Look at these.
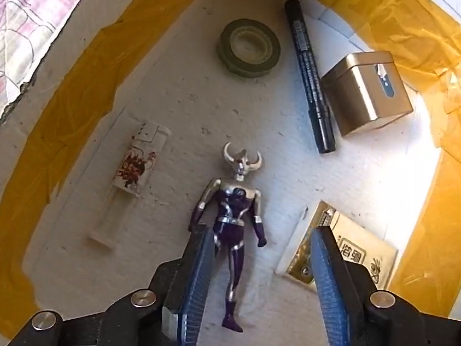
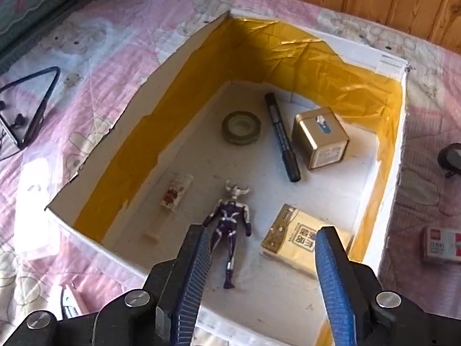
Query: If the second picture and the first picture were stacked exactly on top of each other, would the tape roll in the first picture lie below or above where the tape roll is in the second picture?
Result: Above.
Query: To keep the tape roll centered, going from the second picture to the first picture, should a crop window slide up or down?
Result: Up.
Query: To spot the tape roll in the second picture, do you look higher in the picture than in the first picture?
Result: No.
